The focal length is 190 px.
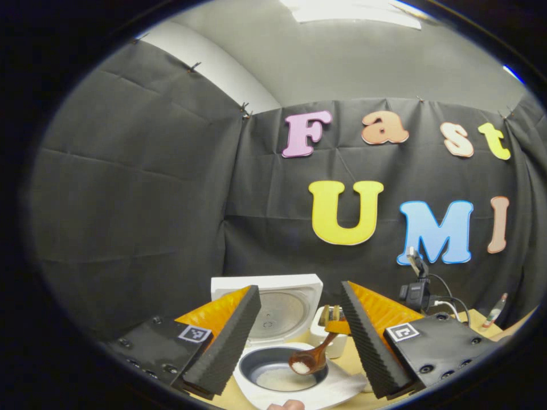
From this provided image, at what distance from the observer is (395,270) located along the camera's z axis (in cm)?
59.4

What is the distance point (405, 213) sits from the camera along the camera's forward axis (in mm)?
615

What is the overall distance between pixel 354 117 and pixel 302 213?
693 millimetres

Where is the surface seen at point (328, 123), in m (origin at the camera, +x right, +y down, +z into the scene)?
(0.303, -0.537, 0.921)

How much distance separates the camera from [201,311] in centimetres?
9.8

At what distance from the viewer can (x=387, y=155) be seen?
0.714m

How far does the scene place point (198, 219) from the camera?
34.74 inches

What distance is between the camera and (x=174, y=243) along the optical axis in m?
0.745

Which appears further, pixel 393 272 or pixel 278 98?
pixel 278 98

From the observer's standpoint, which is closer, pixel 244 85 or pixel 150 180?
pixel 150 180

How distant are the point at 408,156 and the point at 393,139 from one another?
0.130 meters

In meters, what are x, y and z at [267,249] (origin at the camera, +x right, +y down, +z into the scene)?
(-0.034, 0.255, 0.892)

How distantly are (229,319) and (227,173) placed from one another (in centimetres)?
107.7

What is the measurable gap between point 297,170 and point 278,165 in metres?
0.126

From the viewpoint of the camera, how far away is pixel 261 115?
118.9cm

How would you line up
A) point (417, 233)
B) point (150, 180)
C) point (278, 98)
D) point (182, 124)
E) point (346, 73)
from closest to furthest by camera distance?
point (417, 233) < point (150, 180) < point (182, 124) < point (346, 73) < point (278, 98)

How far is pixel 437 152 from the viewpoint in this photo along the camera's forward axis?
0.564 m
